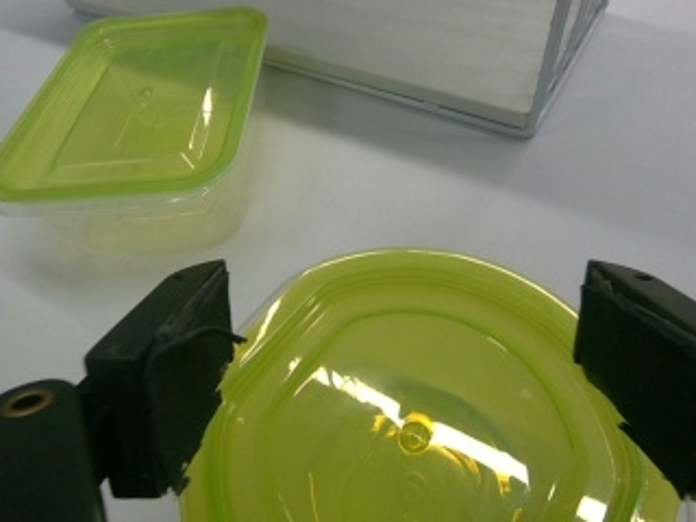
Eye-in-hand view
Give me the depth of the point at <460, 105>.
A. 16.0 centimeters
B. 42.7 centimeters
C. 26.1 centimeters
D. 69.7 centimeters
C.
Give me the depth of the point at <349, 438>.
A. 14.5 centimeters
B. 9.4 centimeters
A.
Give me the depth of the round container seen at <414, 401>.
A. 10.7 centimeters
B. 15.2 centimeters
B.
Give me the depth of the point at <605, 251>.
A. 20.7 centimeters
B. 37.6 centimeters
A.
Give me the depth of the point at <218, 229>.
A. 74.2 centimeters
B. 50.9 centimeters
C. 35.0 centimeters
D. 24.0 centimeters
D.
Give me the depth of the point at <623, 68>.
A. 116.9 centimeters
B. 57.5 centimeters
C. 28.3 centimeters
C.
